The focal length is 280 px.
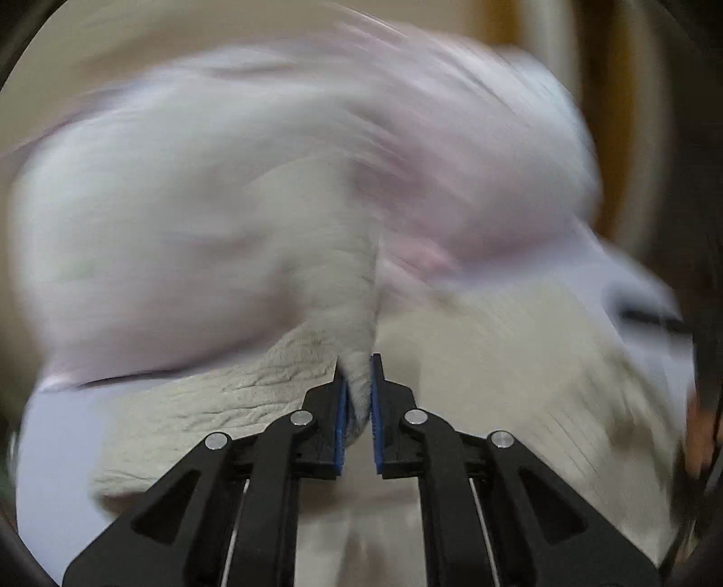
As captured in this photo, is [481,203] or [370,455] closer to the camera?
[370,455]

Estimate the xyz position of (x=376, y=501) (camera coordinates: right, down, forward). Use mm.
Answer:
(12, 132, 147)

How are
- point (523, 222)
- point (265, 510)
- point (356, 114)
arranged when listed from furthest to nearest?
point (523, 222), point (356, 114), point (265, 510)

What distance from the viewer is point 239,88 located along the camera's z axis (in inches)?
7.07

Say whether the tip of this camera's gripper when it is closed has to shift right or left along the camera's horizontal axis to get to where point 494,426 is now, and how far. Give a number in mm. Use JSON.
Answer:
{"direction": "right", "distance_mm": 105}

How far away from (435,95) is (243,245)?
11.02 inches

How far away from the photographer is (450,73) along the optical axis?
25.9 cm

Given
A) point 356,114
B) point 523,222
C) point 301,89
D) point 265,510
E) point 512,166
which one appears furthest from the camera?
point 523,222

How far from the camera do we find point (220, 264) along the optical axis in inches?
8.41

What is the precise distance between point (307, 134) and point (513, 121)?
0.27 m

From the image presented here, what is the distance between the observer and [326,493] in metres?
0.15

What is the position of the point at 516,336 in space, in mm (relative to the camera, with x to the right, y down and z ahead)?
(162, 39, 253)

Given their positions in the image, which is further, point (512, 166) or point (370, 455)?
point (512, 166)

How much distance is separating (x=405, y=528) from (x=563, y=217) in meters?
0.48

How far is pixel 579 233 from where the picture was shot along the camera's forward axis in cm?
41.1

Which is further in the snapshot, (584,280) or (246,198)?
(584,280)

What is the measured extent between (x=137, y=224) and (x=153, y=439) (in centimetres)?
18.4

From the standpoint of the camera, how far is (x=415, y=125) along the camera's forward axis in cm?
26.9

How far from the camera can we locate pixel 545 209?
0.33 metres

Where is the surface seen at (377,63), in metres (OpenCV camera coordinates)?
(0.022, -0.264, 0.233)

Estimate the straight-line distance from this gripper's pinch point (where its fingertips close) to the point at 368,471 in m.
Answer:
0.09

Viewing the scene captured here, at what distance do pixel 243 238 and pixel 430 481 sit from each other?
21.9 cm

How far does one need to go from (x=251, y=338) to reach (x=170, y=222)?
0.434ft

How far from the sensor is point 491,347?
24.5 centimetres

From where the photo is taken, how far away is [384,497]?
0.15 m

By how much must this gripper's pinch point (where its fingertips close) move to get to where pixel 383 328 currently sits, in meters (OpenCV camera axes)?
(0.025, -0.004, 0.148)

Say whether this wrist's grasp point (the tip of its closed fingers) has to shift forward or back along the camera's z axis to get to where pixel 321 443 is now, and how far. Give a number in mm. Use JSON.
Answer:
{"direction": "back", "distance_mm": 59}
